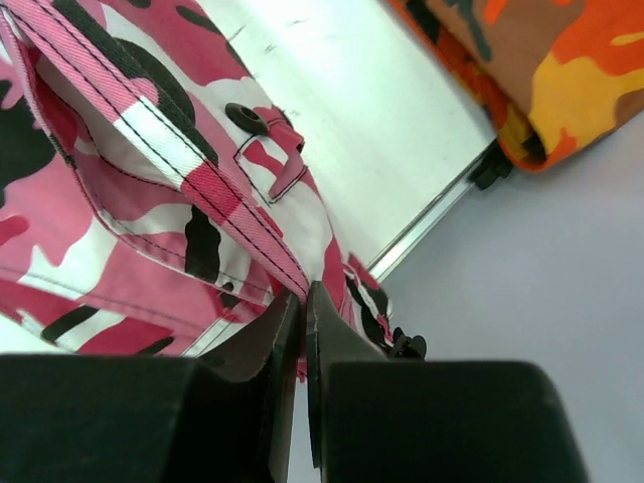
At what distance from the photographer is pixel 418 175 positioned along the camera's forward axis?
1.025 feet

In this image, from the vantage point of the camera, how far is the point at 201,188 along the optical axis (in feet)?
0.354

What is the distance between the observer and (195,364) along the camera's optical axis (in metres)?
0.034

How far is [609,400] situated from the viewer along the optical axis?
6.65 inches

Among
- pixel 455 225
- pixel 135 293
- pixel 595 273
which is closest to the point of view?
pixel 595 273

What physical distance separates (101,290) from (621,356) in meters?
0.302

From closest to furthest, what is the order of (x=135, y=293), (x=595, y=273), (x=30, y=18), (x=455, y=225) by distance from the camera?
(x=30, y=18) < (x=595, y=273) < (x=135, y=293) < (x=455, y=225)

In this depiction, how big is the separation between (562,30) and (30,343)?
44.4 cm

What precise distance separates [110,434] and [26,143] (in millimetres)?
288

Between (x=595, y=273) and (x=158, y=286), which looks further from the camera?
(x=158, y=286)

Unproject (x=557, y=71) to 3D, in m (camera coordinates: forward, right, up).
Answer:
(0.271, 0.164, 0.122)

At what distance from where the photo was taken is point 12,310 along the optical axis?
25.9 centimetres

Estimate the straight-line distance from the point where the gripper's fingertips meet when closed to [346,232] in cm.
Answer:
16.7

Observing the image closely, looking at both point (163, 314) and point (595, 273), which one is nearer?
point (595, 273)

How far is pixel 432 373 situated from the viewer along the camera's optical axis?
33mm

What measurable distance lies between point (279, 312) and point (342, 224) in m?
0.207

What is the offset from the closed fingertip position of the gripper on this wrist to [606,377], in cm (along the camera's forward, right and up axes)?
(2.6, 13.4, -4.2)

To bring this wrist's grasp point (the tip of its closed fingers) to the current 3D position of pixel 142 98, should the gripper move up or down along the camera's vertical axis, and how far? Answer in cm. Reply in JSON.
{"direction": "up", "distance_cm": 5.4}

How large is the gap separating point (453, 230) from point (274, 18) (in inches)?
8.41

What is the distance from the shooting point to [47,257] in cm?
25.8

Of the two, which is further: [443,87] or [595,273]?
[443,87]

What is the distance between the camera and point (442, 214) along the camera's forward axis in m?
0.354

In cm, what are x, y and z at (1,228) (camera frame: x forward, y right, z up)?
(24.9, -20.5, 1.2)

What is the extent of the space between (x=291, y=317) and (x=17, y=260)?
24.0cm

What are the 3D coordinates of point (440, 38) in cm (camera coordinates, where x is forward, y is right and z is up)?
(27.7, 8.3, 14.8)

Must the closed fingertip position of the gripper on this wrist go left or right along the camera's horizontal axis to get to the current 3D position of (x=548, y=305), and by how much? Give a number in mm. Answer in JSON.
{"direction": "right", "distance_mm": 135}

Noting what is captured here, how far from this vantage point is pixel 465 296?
0.274 meters
